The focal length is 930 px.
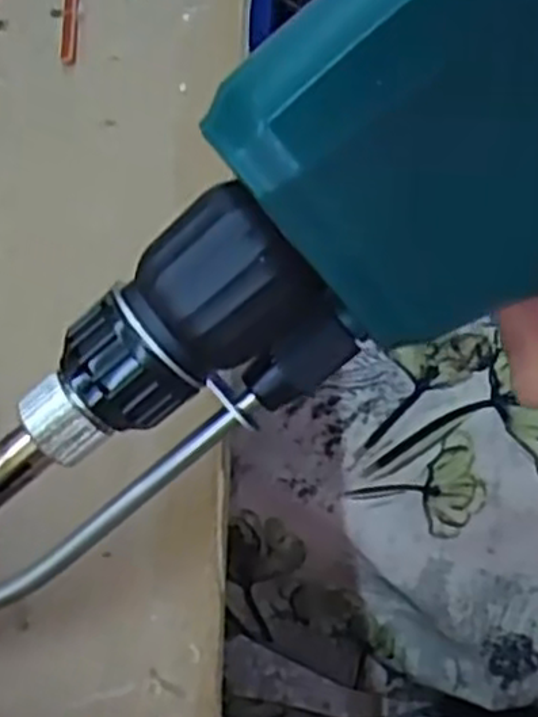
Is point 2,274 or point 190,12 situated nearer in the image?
point 2,274

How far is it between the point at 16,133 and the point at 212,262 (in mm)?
112

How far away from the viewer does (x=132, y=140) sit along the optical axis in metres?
0.217

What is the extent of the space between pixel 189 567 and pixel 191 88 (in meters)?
0.115

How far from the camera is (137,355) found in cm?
12.8

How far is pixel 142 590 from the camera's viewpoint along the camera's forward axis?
173 mm

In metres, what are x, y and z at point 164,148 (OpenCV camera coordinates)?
(-0.024, -0.049, 0.216)

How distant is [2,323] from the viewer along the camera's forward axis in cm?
19.5

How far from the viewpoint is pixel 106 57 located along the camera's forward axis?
22.8 centimetres

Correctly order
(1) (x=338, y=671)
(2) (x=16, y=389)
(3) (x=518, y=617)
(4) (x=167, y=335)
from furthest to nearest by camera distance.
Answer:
(1) (x=338, y=671), (3) (x=518, y=617), (2) (x=16, y=389), (4) (x=167, y=335)

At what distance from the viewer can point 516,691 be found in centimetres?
36.7

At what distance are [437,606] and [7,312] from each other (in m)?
0.240

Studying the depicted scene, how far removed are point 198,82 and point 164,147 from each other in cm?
2.1

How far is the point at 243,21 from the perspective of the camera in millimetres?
236

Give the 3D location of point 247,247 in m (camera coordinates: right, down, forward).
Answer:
(-0.003, -0.015, 0.124)

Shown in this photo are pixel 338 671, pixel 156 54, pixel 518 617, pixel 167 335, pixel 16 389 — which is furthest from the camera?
pixel 338 671

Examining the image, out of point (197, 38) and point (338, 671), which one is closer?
point (197, 38)

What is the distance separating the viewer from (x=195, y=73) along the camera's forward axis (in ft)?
0.739

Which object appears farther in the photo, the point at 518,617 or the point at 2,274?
the point at 518,617

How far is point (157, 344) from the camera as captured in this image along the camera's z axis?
12.8cm

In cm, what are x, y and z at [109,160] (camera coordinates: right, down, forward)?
(-3.7, -4.5, 21.4)

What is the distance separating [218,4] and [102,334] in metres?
0.137

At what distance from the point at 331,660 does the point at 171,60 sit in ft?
0.952
